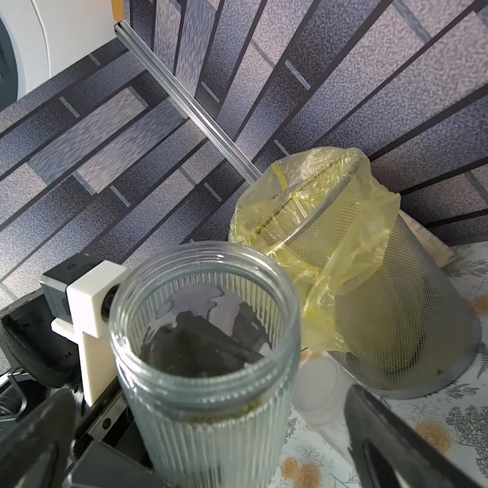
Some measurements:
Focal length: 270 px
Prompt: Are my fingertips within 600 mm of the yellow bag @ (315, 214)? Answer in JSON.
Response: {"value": true}

